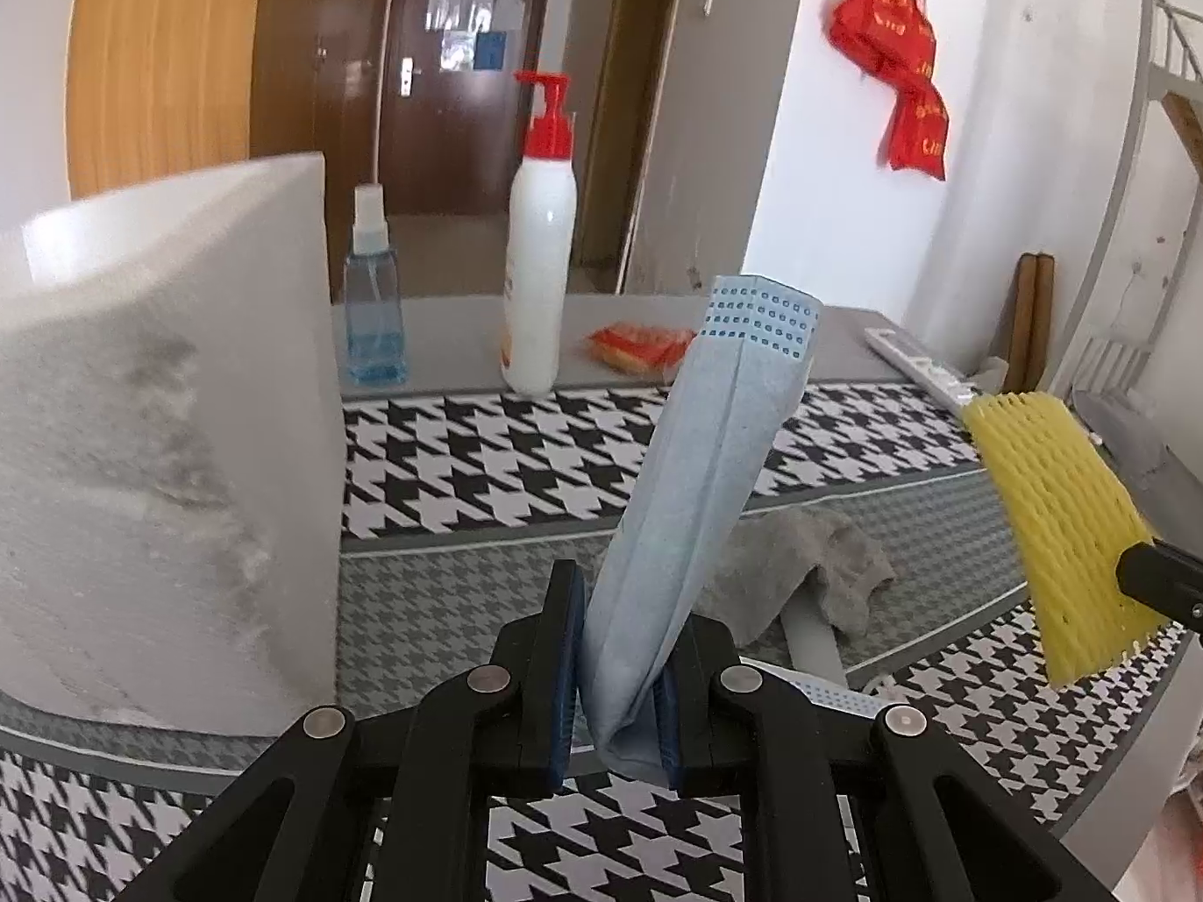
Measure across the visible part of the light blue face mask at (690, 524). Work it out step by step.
Actual size ≈ 1.7 cm
Edge pixels: (629, 503), (727, 538)
Size in pixels = √((727 − 629)² + (538 − 503)²) = 104 px
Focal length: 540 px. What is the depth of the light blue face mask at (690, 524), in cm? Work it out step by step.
Depth = focal length × actual size / size in pixels = 540 × 1.7 / 104 = 8.8 cm
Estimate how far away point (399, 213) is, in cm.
332.5
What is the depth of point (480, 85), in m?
2.96
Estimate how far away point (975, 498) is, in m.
0.33
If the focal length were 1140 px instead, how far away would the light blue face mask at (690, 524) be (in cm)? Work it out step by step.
Depth = focal length × actual size / size in pixels = 1140 × 1.7 / 104 = 18.6 cm
